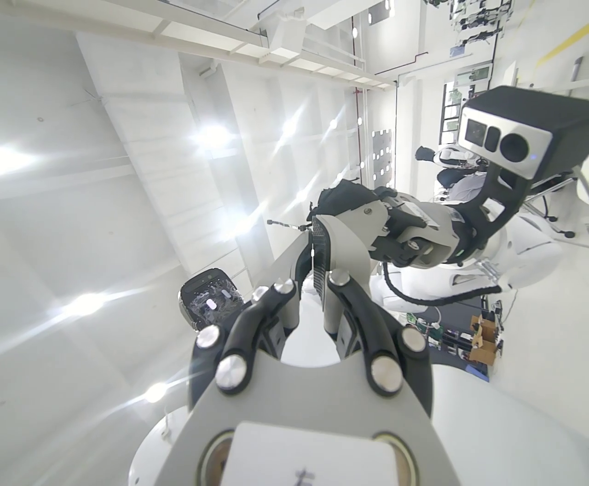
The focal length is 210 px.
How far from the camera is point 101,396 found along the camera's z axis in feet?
12.100

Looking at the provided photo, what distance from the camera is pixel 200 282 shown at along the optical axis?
652mm

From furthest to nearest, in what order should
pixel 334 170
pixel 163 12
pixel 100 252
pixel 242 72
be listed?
pixel 334 170, pixel 242 72, pixel 100 252, pixel 163 12

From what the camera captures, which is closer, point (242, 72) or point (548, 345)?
point (548, 345)

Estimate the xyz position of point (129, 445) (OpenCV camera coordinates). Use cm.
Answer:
(-343.5, 410.6, 382.5)

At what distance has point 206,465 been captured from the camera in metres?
0.044

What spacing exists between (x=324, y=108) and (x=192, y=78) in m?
3.567

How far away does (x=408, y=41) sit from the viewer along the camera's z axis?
19.764ft

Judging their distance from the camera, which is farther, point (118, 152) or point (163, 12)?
point (118, 152)

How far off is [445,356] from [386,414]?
540.9 centimetres

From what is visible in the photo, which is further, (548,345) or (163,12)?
(163,12)

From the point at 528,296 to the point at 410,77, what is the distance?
22.648 feet

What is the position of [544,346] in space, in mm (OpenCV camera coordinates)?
(2265, 1160, 1991)

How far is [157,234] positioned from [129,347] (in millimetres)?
2258

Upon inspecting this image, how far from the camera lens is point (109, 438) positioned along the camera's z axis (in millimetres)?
3617

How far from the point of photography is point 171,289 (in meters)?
4.464

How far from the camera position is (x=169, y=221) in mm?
4284

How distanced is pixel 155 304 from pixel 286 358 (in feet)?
17.203

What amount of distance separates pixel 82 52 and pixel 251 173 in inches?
122.12

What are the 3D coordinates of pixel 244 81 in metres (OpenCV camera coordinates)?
(-1.552, -3.336, 4.690)

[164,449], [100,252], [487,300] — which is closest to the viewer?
[164,449]

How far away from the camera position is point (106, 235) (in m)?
3.708

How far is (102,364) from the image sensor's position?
12.108 ft
